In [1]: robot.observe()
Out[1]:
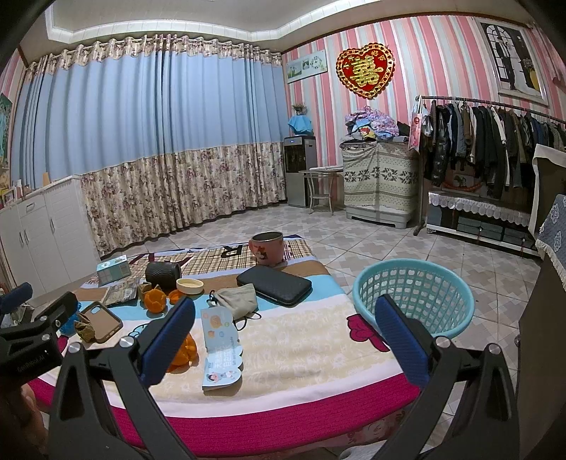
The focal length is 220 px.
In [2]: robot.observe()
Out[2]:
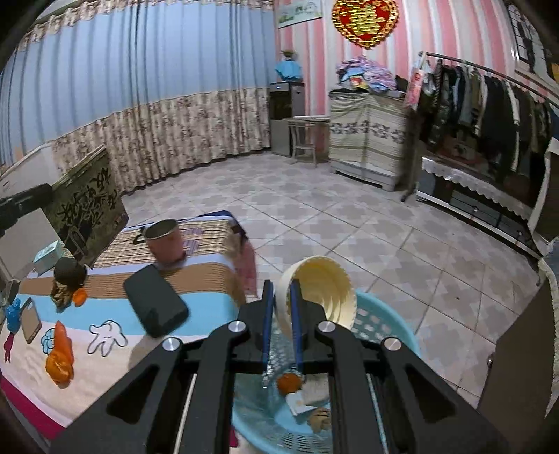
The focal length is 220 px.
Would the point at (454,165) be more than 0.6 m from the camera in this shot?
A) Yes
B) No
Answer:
A
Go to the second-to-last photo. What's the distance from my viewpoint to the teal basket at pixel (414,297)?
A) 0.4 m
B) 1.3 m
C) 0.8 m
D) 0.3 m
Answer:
A
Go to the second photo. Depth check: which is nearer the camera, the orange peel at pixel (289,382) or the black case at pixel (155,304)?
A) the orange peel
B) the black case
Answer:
B
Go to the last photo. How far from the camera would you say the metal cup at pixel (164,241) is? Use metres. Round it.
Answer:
0.3 m
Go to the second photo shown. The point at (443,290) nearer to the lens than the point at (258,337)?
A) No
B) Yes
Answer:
A
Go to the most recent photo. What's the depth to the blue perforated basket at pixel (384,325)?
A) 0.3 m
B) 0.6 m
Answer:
A
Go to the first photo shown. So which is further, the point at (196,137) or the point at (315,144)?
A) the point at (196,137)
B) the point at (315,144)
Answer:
B
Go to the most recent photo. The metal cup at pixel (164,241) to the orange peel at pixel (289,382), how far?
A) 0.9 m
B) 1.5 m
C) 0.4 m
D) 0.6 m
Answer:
C
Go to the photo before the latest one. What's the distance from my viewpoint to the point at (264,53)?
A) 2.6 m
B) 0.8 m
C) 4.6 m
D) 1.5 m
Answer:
A
